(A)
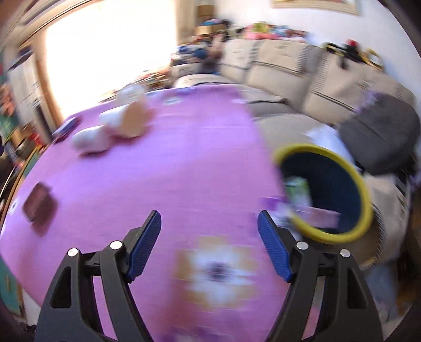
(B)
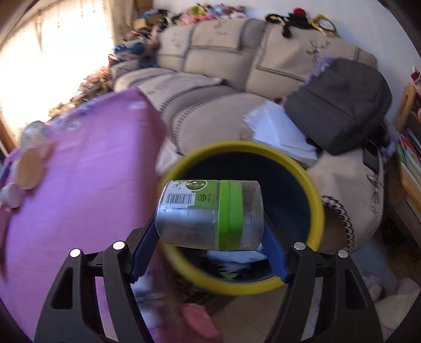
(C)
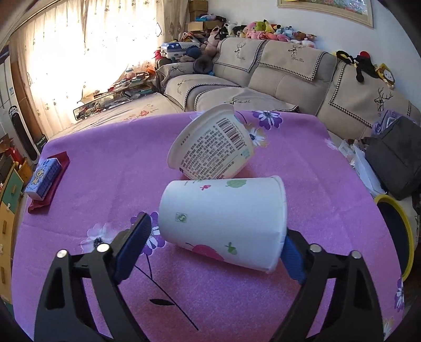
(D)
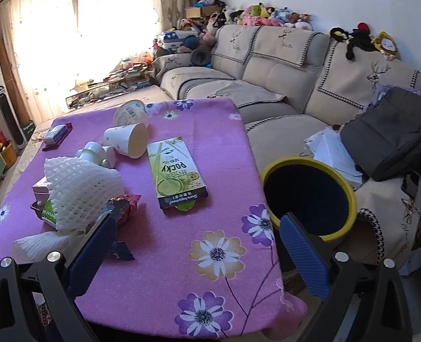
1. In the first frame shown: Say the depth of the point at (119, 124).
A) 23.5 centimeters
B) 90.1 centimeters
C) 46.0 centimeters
A)
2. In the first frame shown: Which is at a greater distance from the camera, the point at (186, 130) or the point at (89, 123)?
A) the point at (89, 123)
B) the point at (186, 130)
A)
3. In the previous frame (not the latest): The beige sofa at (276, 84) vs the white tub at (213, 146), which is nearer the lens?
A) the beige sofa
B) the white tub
B)
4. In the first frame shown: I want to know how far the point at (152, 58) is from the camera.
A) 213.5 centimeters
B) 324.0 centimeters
A)
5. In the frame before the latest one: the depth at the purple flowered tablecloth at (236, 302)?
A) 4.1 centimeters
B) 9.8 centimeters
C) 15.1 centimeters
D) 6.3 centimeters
B)
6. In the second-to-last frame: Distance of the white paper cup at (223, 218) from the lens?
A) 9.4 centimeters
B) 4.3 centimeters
A)
